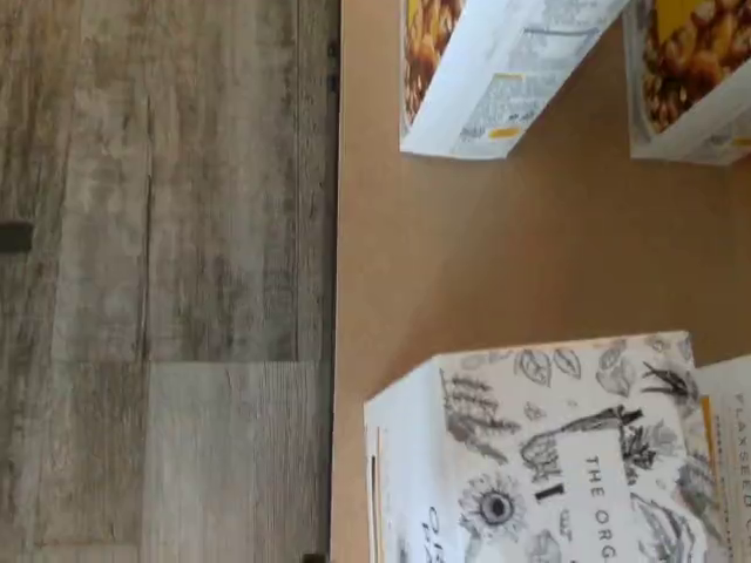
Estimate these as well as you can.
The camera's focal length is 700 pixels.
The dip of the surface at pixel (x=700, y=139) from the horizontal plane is 88 degrees.
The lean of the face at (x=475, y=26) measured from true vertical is 0 degrees.
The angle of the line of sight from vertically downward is 15 degrees.
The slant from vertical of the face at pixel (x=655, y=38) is 2 degrees.
